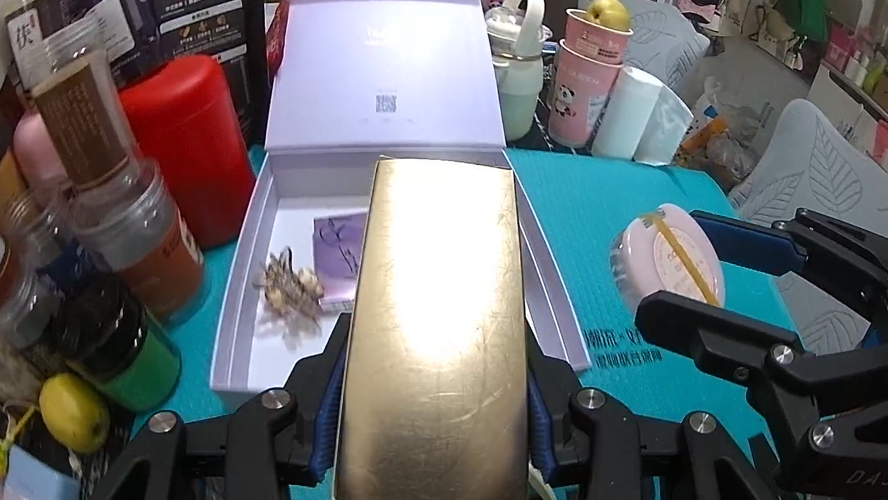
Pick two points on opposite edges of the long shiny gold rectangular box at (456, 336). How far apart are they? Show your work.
Real span ≈ 4.4 cm
Edge pixels: (350, 333), (525, 338)
Apparent span = √((525 − 350)² + (338 − 333)²) = 175 px
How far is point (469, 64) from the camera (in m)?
0.38
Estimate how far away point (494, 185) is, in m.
0.12
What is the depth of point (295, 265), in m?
0.31
